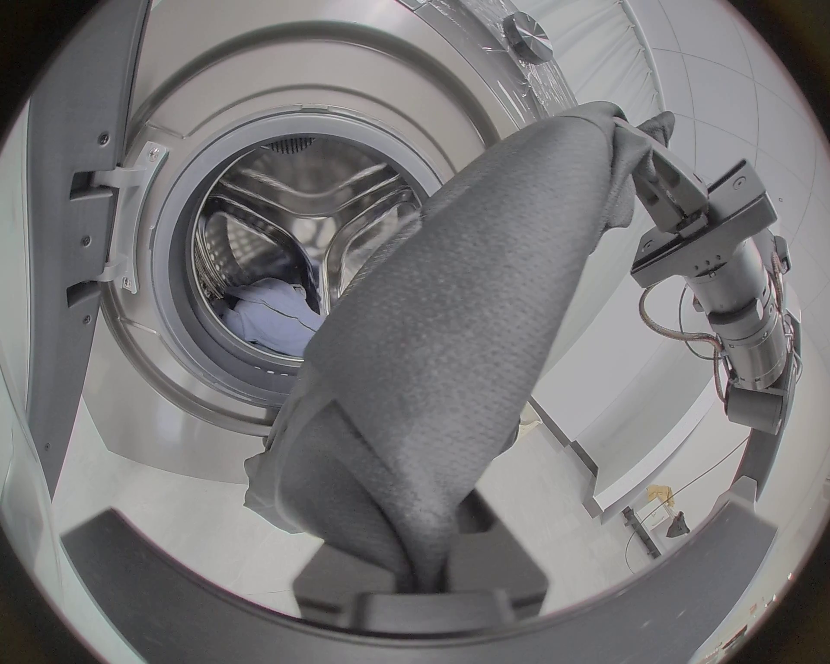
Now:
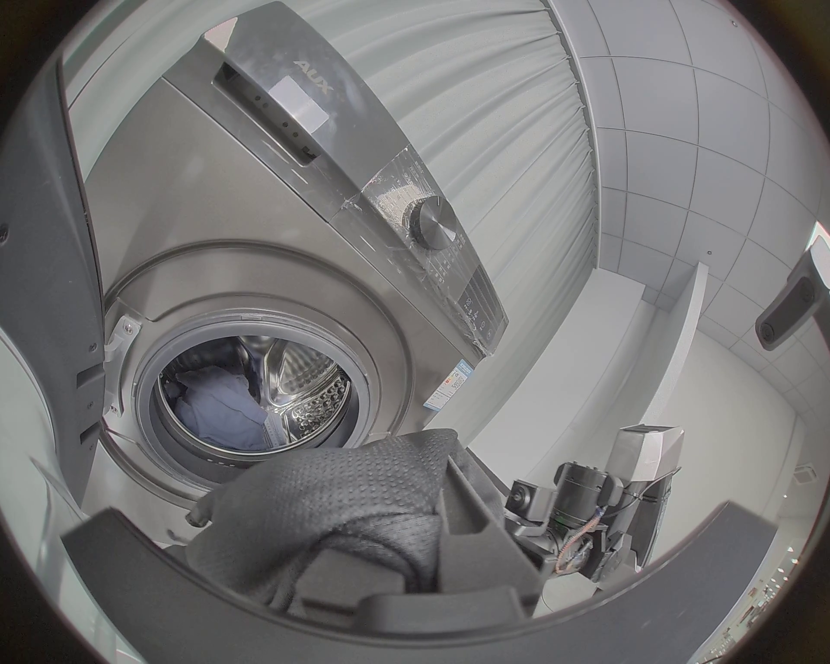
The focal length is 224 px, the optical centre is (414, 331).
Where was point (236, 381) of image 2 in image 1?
[292, 289]
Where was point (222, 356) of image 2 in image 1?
[277, 270]
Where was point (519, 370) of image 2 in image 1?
[588, 310]
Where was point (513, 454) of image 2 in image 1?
[576, 401]
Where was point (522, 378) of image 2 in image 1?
[590, 320]
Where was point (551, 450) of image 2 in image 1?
[616, 401]
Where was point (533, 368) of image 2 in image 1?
[602, 310]
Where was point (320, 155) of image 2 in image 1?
out of view
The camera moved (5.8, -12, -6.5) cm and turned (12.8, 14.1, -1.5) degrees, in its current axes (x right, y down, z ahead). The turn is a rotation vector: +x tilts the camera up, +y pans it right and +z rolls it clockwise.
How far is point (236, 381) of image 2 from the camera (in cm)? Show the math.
In image 1: (292, 289)
Lens distortion: too large to triangulate
Depth by eye ≈ 42.0 cm
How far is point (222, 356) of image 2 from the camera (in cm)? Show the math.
In image 1: (277, 270)
Lens distortion: too large to triangulate
Depth by eye ≈ 43.9 cm
